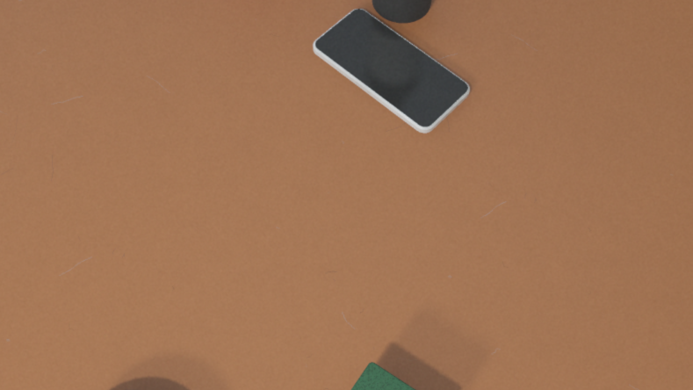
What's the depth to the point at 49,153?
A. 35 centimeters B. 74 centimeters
B
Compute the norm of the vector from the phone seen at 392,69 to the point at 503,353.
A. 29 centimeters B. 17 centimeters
A
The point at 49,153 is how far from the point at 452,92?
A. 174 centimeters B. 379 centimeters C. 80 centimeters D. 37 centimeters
D
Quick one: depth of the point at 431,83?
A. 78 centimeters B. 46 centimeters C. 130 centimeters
A
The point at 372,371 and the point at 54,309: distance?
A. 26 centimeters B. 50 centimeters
A
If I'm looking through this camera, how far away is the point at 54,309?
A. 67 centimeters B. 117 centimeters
A
